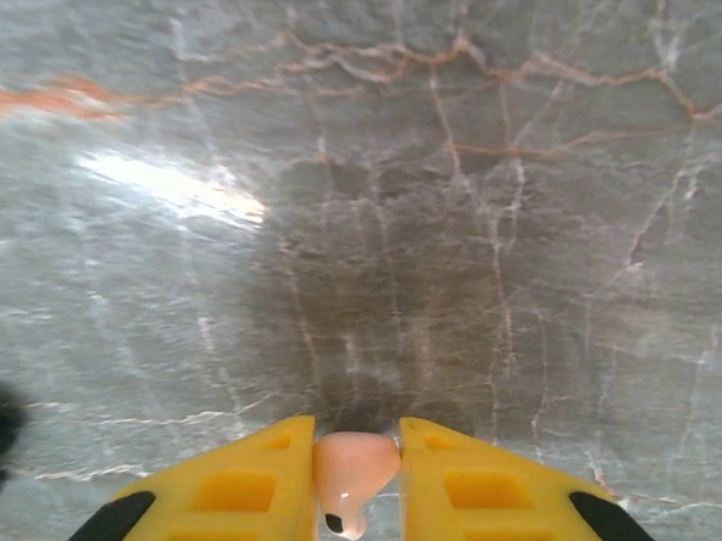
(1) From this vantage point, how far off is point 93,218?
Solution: I'd estimate 7.8 centimetres.
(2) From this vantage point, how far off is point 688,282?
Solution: I'd estimate 7.5 centimetres.
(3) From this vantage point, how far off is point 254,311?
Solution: I'd estimate 8.4 centimetres.
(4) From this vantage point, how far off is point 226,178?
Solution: I'd estimate 7.2 centimetres.
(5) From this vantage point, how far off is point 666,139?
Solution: I'd estimate 6.4 centimetres.
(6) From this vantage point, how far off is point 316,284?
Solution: I'd estimate 8.1 centimetres.
